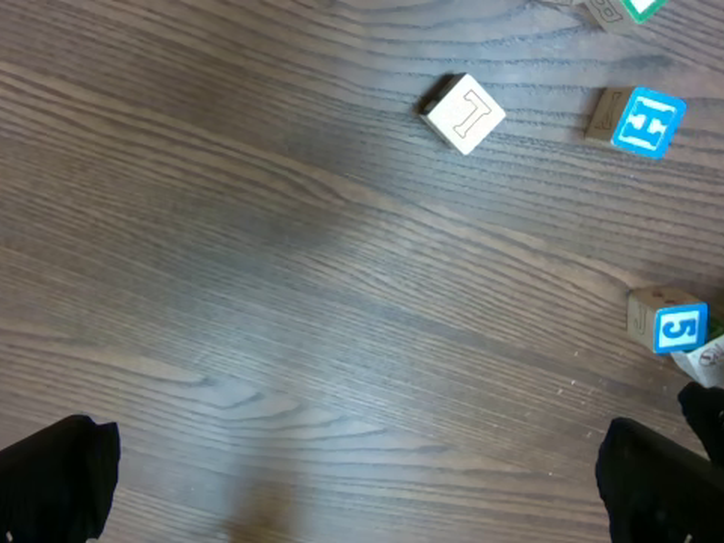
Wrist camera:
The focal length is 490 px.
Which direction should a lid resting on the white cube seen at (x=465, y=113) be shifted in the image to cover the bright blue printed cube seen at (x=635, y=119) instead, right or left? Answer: right
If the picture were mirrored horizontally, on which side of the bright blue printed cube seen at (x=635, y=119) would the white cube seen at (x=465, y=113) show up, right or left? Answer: right
